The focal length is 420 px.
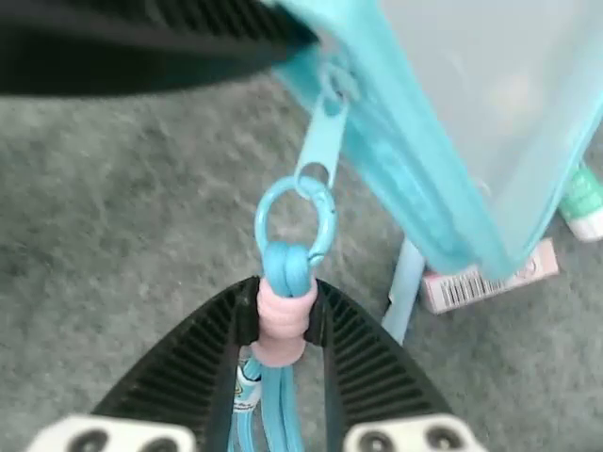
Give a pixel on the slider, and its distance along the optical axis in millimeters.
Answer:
(322,141), 98 millimeters

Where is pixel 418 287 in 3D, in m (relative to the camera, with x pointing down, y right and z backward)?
(0.028, 0.049, -0.192)

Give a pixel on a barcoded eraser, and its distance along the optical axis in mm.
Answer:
(464, 290), 180 mm

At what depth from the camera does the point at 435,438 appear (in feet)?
0.245

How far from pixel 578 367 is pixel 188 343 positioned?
0.192 meters

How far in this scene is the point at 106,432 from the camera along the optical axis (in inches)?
2.79

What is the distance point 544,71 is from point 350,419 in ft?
0.613

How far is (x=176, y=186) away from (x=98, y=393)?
0.305 ft

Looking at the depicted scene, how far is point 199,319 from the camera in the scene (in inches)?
4.24

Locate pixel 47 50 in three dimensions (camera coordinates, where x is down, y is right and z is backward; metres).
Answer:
(-0.021, -0.032, -0.051)

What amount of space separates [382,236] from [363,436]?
123mm

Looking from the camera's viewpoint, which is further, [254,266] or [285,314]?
[254,266]

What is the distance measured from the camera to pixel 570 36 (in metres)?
0.197

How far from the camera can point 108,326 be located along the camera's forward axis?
17.9cm

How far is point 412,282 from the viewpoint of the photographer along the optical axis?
0.189 m

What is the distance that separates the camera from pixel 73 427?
7.1 centimetres

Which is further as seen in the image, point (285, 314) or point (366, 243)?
point (366, 243)

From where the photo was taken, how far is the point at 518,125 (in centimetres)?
19.5
